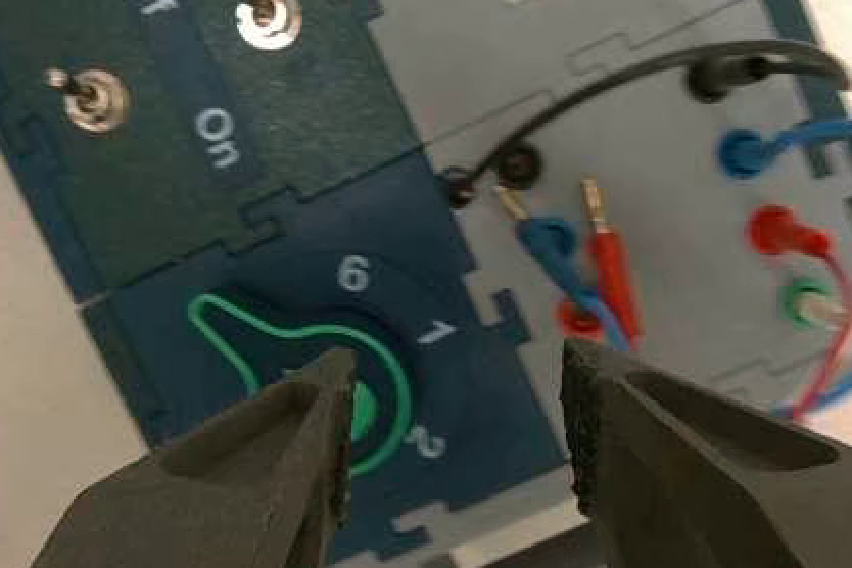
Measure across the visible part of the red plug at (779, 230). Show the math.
Real size ≈ 1.9 cm
Opposite edges: (748, 228), (825, 234)
Apparent size = √((825 - 748)² + (234 - 228)²) = 77 px
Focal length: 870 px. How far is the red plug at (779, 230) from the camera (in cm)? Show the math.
Depth = focal length × real size / apparent size = 870 × 1.9 / 77 = 21.5 cm
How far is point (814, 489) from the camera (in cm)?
8.2
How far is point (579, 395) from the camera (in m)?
0.13
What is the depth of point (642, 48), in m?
0.23
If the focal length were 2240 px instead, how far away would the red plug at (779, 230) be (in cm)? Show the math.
Depth = focal length × real size / apparent size = 2240 × 1.9 / 77 = 55.3 cm
